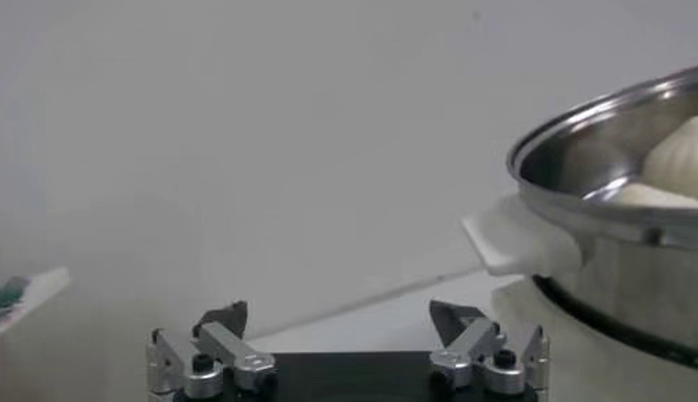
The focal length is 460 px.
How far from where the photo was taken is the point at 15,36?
54.7 cm

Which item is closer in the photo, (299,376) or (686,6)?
(299,376)

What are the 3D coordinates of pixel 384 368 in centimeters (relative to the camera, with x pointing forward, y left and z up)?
(16.5, -1.2, -6.0)

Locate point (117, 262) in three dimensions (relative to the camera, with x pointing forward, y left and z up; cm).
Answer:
(62.5, 33.1, -8.8)

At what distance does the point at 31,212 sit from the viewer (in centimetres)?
60.2

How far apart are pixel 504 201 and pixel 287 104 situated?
0.355 metres

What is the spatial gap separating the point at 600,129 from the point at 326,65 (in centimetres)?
32.3

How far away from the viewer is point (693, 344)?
0.201m

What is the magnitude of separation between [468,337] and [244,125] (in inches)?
18.57

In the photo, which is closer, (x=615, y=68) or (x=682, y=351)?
(x=682, y=351)

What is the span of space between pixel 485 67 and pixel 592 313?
0.406 meters

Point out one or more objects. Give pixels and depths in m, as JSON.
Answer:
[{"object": "steamer", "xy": [644, 117], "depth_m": 0.375}]

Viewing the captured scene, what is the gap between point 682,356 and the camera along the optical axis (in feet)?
0.670

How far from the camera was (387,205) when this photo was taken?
0.621 meters

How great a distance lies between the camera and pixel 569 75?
23.25 inches

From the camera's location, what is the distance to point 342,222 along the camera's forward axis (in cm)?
62.5

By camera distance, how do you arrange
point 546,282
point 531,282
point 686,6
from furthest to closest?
point 686,6 > point 531,282 > point 546,282

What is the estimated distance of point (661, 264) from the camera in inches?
7.75
